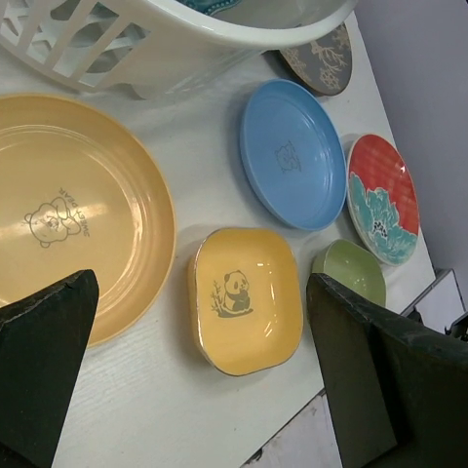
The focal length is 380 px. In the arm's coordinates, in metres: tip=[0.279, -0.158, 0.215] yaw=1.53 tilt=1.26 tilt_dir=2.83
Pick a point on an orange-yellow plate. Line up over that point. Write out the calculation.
Orange-yellow plate: at (244, 283)
Going straight down, the gripper lands at: (50, 311)
Gap right in the picture ~ 0.202 m
Gap up in the picture ~ 0.042 m
Picture right, in the arm's axes = (cos(yaw), sin(yaw)) = (cos(1.53), sin(1.53)) = (0.041, 0.999)
Picture up, in the arm's axes = (-sin(yaw), cos(yaw)) = (-0.999, 0.041)
Move = gap right * picture right + gap up * picture up = 0.202 * (0.041, 0.999) + 0.042 * (-0.999, 0.041) = (-0.034, 0.204) m
Target = tip + move = (0.279, -0.158) + (-0.034, 0.204) = (0.245, 0.046) m
Length of the move = sqrt((-0.034)**2 + 0.204**2) = 0.207 m
Already lined up (within 0.02 m)? 0.207 >= 0.02, so no
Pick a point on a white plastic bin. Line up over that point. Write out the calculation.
White plastic bin: at (157, 46)
Going straight down, the gripper lands at: (50, 311)
Gap right in the picture ~ 0.014 m
Gap up in the picture ~ 0.170 m
Picture right, in the arm's axes = (cos(yaw), sin(yaw)) = (cos(1.53), sin(1.53)) = (0.041, 0.999)
Picture up, in the arm's axes = (-sin(yaw), cos(yaw)) = (-0.999, 0.041)
Move = gap right * picture right + gap up * picture up = 0.014 * (0.041, 0.999) + 0.170 * (-0.999, 0.041) = (-0.169, 0.021) m
Target = tip + move = (0.279, -0.158) + (-0.169, 0.021) = (0.110, -0.137) m
Length of the move = sqrt((-0.169)**2 + 0.021**2) = 0.170 m
Already lined up (within 0.02 m)? 0.170 >= 0.02, so no
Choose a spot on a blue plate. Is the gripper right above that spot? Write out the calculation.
Blue plate: at (292, 150)
Going straight down, the gripper lands at: (50, 311)
Gap right in the picture ~ 0.282 m
Gap up in the picture ~ 0.227 m
Picture right, in the arm's axes = (cos(yaw), sin(yaw)) = (cos(1.53), sin(1.53)) = (0.041, 0.999)
Picture up, in the arm's axes = (-sin(yaw), cos(yaw)) = (-0.999, 0.041)
Move = gap right * picture right + gap up * picture up = 0.282 * (0.041, 0.999) + 0.227 * (-0.999, 0.041) = (-0.215, 0.291) m
Target = tip + move = (0.279, -0.158) + (-0.215, 0.291) = (0.064, 0.133) m
Length of the move = sqrt((-0.215)**2 + 0.291**2) = 0.362 m
Lined up (within 0.02 m)? 0.362 >= 0.02, so no
